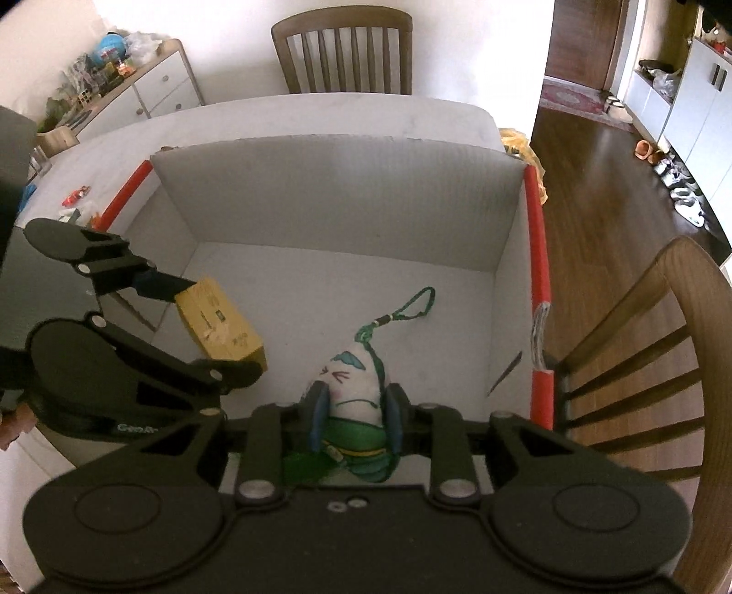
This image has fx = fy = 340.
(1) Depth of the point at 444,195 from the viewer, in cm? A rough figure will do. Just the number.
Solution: 20
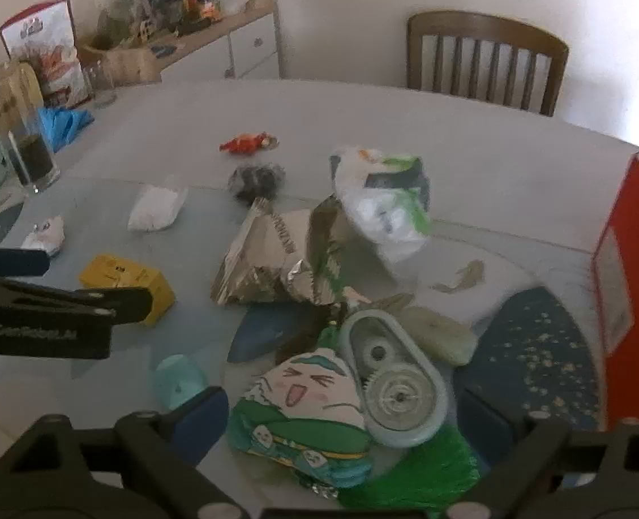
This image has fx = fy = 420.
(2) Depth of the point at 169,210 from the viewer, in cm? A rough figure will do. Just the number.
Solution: 36
